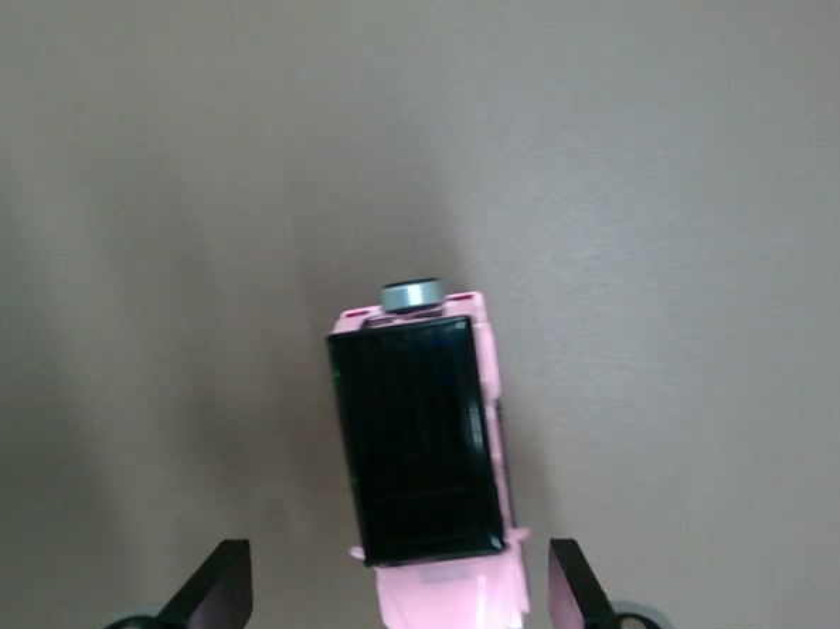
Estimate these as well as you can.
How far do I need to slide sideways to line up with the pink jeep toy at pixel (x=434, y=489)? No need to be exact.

1 cm right

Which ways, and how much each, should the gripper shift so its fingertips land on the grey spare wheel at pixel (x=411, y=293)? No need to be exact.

0 cm right / 8 cm up / 1 cm forward

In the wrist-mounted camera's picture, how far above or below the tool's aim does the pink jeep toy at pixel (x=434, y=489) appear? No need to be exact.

2 cm up

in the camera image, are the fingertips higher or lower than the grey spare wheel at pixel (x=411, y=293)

lower

